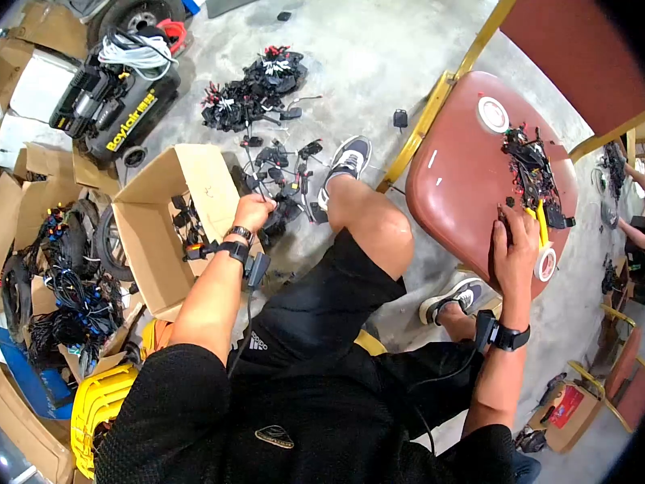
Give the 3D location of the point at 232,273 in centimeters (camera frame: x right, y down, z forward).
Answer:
(-14.6, 5.1, 38.5)

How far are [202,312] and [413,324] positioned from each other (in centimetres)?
74.5

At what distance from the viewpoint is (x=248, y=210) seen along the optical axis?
1.552 ft

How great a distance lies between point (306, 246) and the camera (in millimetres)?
834

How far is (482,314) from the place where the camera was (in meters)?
0.333

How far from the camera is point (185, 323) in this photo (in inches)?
11.40

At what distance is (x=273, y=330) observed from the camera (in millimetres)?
375

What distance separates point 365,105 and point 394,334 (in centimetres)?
82.8

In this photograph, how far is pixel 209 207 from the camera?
1.873 ft

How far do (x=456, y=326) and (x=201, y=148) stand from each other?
2.812 feet

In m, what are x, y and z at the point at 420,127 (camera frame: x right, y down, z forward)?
(0.186, -0.212, 0.401)

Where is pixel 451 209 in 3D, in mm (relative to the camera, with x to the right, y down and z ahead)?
(207, -52, 355)

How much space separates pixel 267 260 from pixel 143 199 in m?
0.553

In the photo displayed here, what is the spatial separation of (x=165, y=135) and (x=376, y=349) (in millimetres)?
1119

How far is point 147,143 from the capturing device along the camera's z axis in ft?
2.754

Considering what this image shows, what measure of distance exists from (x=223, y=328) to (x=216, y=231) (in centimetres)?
30.7

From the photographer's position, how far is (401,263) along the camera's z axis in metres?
0.358

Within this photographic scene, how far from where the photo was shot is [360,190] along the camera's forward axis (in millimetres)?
441
